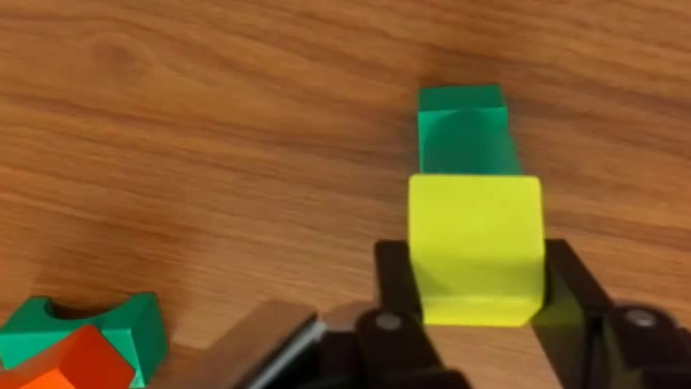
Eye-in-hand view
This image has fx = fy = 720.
> What's the range from the camera to the yellow block at x=477, y=247? In millimeters, please.
160
> Tell me the distance from the camera to point x=452, y=0. In millimeters, please.
264
> How far off is point x=265, y=224 from whoever took this picture? In millimeters, please.
310
